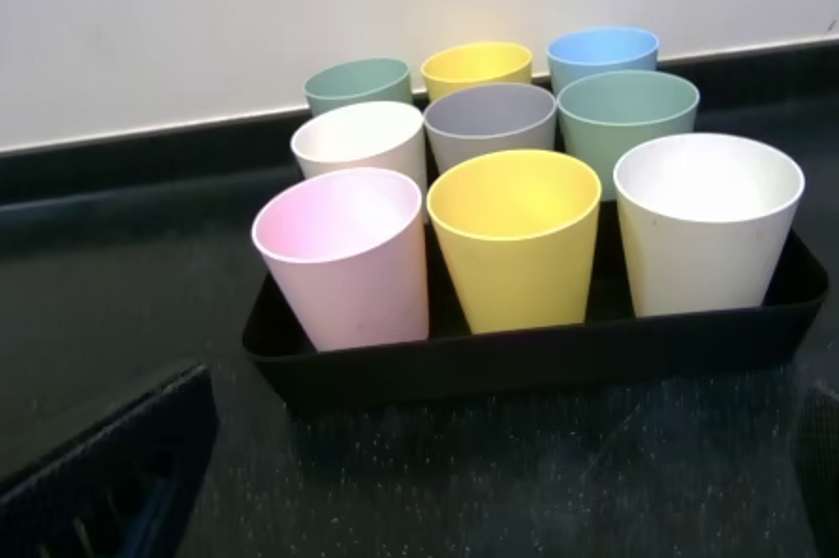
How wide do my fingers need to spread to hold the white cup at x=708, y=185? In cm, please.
It's about 6.5 cm across.

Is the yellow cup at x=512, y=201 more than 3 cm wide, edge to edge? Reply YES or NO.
YES

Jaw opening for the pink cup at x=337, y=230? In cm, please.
I'd put it at 6.6 cm.

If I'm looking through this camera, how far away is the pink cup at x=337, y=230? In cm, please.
30.1 cm, roughly.

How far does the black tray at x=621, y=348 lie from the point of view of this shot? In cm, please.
Roughly 26.6 cm.

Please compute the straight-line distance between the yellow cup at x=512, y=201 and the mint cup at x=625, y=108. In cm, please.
Just about 11.0 cm.

